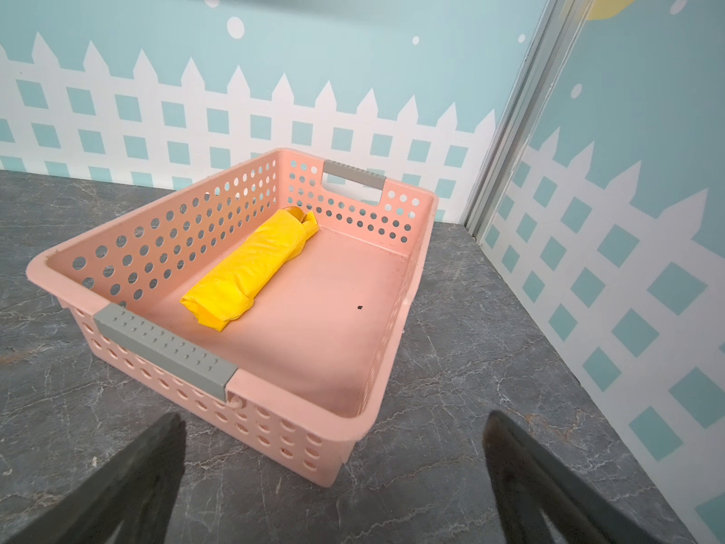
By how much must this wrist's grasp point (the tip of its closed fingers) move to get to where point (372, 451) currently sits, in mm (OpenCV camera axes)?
(16, 64, 112)

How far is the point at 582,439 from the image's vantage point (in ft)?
0.833

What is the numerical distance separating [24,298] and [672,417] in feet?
1.782

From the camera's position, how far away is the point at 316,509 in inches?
6.93

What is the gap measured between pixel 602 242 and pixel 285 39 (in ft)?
1.400

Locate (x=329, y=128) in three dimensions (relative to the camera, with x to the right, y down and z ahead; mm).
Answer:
(-51, -198, 438)

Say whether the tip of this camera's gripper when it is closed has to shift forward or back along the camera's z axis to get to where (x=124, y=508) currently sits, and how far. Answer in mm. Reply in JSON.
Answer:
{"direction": "back", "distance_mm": 27}

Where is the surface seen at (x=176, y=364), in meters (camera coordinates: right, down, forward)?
(-0.086, 0.040, 0.134)

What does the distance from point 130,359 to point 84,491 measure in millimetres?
149

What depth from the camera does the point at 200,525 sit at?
6.21 inches

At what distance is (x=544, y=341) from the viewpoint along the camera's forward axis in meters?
0.332

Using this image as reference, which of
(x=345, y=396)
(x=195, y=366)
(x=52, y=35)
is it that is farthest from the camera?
(x=52, y=35)

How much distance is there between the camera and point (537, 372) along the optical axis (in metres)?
0.296

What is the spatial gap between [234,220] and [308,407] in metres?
0.253

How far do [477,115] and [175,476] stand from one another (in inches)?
20.04

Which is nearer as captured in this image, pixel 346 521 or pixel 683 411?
pixel 346 521

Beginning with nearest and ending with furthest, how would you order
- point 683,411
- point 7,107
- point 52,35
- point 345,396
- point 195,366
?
point 195,366
point 345,396
point 683,411
point 52,35
point 7,107

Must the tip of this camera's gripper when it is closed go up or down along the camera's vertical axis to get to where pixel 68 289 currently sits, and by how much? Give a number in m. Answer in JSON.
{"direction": "up", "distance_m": 0.038}

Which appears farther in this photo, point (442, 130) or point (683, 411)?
point (442, 130)

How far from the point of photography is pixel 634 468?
0.806ft

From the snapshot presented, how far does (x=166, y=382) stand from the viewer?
0.590 feet

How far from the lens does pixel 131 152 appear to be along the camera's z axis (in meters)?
0.414

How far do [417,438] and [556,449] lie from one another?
10.6 cm

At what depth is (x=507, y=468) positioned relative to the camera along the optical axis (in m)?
0.089

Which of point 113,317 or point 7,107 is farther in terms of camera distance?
point 7,107

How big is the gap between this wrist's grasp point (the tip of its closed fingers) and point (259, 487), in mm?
119

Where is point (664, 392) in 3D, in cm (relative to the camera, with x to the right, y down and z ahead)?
(24.9, 9.3, 28.3)
